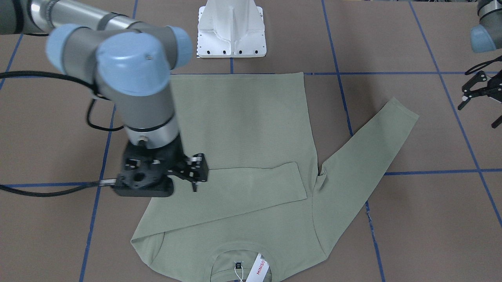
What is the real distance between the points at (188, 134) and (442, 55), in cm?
104.4
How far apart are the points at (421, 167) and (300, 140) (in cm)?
40.1
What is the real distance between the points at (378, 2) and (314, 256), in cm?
110.6
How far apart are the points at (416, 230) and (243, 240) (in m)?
0.50
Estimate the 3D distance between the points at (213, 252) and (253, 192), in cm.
19.9
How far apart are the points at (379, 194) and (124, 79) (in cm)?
78.9
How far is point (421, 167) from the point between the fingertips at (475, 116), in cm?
21.9
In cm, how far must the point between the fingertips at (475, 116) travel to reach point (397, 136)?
22.3
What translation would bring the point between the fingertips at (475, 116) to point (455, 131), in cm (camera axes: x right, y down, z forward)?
10.1, 3.0, 20.6
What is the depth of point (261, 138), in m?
0.89
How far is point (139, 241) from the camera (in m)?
0.74
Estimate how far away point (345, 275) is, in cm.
73.1
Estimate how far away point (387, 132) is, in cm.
92.4
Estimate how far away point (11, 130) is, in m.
0.86
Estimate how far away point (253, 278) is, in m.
0.72
